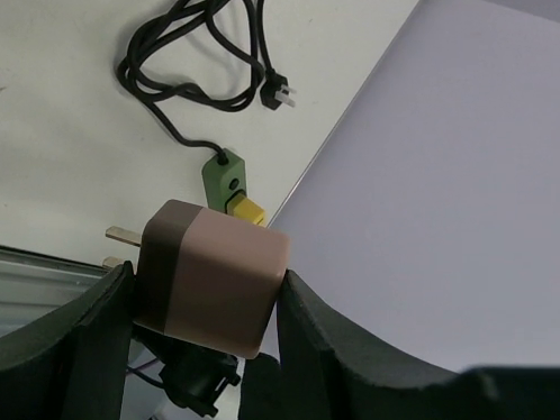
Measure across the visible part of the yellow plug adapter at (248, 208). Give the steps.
True span: about 4.9 cm
Opposite edges: (229, 201), (265, 215)
Span in the image = sqrt((265 - 229)^2 + (215 - 201)^2) = 39 px
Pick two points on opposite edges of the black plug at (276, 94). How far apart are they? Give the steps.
True span: about 4.4 cm
Opposite edges: (275, 71), (278, 107)
Span in the image = sqrt((278 - 275)^2 + (107 - 71)^2) = 36 px
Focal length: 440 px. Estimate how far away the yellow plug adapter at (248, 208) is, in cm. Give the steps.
Distance from the camera = focal length * true span / span in the image = 440 * 4.9 / 39 = 55.3 cm
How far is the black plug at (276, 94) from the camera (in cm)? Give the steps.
Distance from the camera = focal length * true span / span in the image = 440 * 4.4 / 36 = 53.8 cm
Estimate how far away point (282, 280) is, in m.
0.130
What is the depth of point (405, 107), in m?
0.816
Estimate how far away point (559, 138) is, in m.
0.707
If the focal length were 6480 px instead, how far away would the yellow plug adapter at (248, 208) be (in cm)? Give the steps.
Distance from the camera = focal length * true span / span in the image = 6480 * 4.9 / 39 = 814.2 cm
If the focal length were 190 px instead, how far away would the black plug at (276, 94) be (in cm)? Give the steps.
Distance from the camera = focal length * true span / span in the image = 190 * 4.4 / 36 = 23.2 cm
